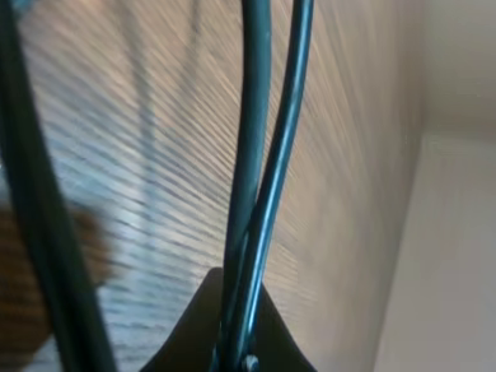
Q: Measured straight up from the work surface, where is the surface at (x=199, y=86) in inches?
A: 0 in
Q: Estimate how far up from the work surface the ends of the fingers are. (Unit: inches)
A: 1 in
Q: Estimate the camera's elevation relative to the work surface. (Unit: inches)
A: 3 in
